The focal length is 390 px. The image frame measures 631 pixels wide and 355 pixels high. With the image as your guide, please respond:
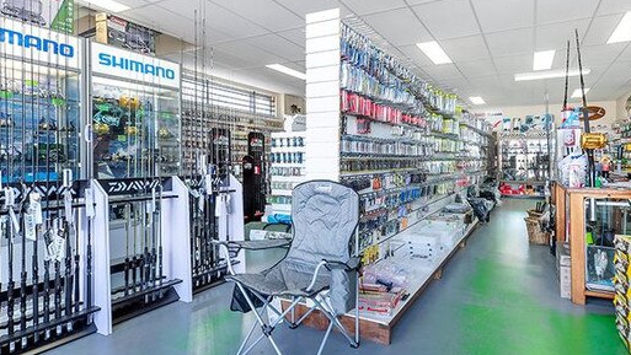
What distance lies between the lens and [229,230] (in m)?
4.33

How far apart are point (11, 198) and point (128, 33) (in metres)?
2.14

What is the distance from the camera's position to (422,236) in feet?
14.3

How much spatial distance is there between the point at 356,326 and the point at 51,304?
7.98 ft

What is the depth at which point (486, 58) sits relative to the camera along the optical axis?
7.00 m

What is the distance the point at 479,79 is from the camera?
8782 millimetres

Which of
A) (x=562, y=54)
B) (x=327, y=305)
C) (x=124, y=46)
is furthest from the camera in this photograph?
(x=562, y=54)

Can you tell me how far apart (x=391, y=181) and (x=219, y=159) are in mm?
3682

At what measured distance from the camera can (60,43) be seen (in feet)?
10.7

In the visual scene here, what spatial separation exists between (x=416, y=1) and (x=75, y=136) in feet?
12.7

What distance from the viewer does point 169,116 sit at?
14.4 feet

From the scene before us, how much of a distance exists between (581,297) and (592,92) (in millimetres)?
9638

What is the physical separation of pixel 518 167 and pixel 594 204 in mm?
11307

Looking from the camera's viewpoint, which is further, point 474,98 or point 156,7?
point 474,98

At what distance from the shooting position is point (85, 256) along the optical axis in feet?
10.1

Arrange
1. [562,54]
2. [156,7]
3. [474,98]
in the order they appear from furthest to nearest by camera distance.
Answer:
[474,98], [562,54], [156,7]

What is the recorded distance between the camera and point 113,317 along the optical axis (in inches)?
126

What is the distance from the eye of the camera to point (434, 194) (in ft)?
17.9

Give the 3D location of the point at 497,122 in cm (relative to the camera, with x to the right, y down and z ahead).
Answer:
(668, -202, 1388)

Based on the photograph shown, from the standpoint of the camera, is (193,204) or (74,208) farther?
(193,204)

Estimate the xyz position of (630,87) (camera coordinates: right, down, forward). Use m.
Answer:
(8.12, -2.32, 9.58)

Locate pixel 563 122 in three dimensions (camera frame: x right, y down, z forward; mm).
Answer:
(3302, -735, 4980)

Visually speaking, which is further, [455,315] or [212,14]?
[212,14]
